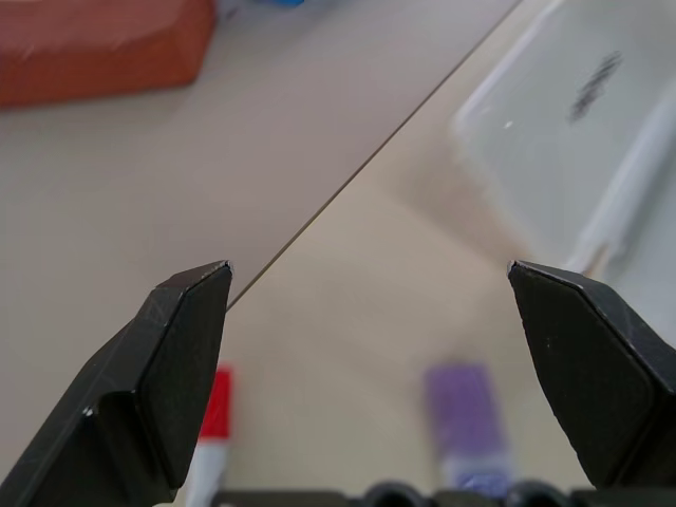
Seen from the camera, point (232,450) lies at a depth of 183 mm.
The range from the camera to point (587,381) is 73 mm.
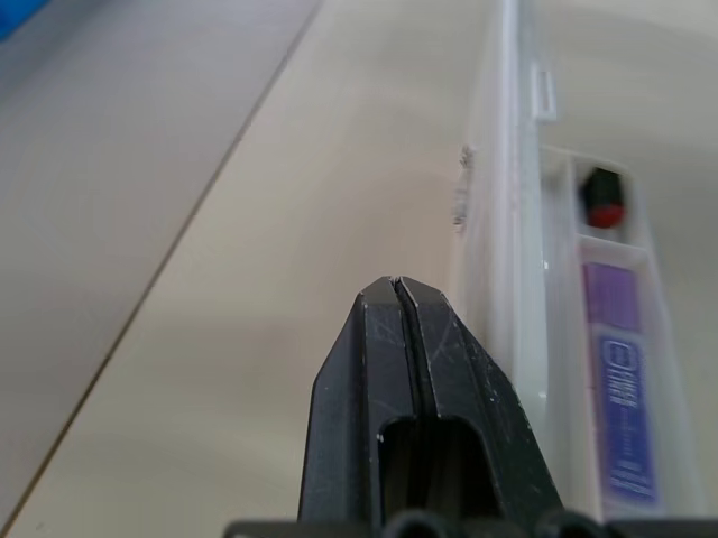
Seen from the camera, point (608,442) lies at a depth of 164 mm.
The range from the camera to point (622,206) is 229 mm.
